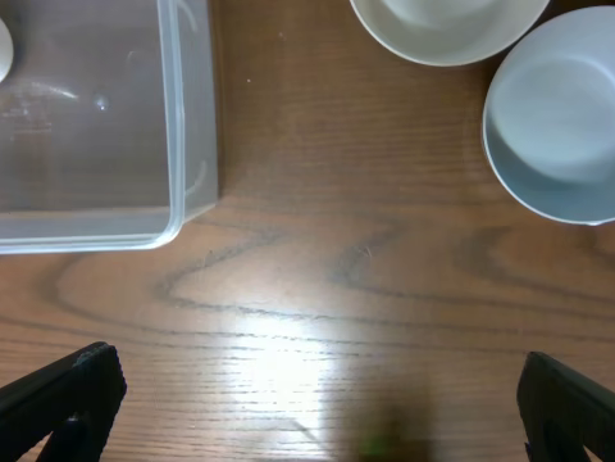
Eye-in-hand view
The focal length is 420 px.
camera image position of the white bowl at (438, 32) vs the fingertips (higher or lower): higher
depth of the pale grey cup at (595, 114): 0.272 m
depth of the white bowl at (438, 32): 0.274 m
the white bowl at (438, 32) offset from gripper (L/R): right: 0.081 m
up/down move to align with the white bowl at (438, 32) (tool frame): up: 0.076 m
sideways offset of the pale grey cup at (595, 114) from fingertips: right: 0.184 m
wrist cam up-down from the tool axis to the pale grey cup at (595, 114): up: 0.027 m
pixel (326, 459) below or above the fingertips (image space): below
